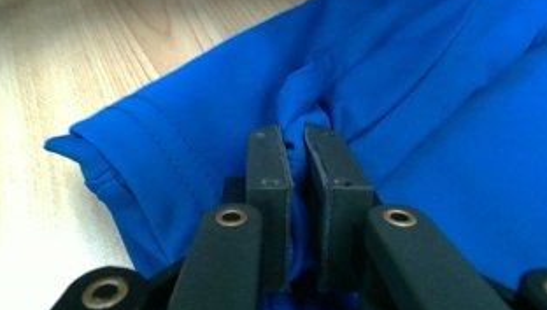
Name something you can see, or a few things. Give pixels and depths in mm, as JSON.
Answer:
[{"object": "blue cloth", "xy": [518, 100], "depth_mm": 119}]

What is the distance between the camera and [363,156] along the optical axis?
0.104 metres

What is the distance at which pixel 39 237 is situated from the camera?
12.2 cm

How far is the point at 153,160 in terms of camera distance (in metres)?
0.095

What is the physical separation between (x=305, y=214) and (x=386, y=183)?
0.026 meters

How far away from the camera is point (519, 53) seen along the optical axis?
13.1 cm

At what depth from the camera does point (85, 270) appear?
4.51 inches

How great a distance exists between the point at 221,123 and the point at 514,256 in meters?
0.081

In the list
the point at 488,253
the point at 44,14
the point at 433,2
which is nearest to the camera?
the point at 488,253

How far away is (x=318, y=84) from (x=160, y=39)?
0.078 m

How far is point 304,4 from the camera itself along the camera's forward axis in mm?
160

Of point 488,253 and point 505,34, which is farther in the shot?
point 505,34

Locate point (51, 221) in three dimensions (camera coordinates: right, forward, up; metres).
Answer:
(-0.073, 0.124, -0.022)

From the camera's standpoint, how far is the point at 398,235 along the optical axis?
66 millimetres

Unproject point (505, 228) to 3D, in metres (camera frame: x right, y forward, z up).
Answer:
(0.055, 0.094, -0.017)

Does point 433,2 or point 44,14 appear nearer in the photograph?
point 433,2

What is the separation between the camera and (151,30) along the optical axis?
164 mm

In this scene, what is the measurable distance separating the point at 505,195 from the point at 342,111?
1.83 inches
